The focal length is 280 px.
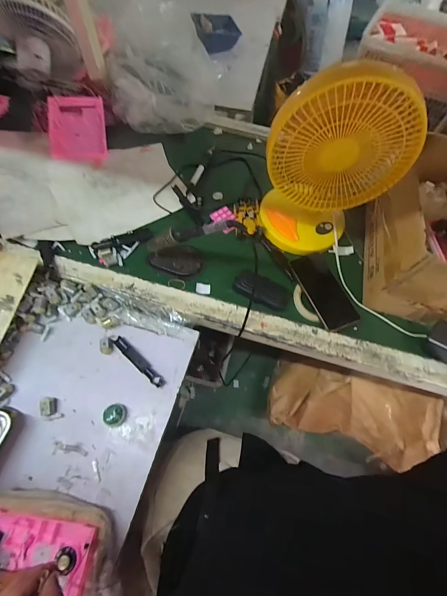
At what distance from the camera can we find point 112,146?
69.9 centimetres

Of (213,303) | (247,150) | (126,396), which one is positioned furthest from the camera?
(247,150)

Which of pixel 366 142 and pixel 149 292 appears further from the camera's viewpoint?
pixel 149 292

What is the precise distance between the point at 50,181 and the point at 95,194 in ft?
0.358

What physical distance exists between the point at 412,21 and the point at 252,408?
2636 mm

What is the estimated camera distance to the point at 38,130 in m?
0.711

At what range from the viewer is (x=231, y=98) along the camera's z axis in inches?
30.49

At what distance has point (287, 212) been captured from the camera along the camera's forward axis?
0.622 metres

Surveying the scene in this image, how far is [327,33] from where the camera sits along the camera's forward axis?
50.60 inches

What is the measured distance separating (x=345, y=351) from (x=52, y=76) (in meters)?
1.054

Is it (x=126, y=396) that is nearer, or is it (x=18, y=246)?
(x=126, y=396)

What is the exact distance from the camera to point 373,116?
1.196 feet

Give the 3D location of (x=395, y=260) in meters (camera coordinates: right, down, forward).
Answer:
(0.287, -0.062, 0.464)

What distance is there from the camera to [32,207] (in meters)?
0.594

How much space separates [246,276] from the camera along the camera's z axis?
554mm

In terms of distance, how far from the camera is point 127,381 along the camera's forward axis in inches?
18.90

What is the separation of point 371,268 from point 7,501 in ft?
2.307

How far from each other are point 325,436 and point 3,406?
1.072m

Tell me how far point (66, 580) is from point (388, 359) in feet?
1.875

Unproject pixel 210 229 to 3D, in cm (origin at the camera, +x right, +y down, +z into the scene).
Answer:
(-2.0, -10.7, 43.2)

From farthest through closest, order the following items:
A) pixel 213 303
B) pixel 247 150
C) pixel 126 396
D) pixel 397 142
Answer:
pixel 247 150
pixel 213 303
pixel 126 396
pixel 397 142

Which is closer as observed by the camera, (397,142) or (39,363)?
(397,142)

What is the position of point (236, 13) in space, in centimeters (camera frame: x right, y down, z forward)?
(5.2, -111.3, 108.4)
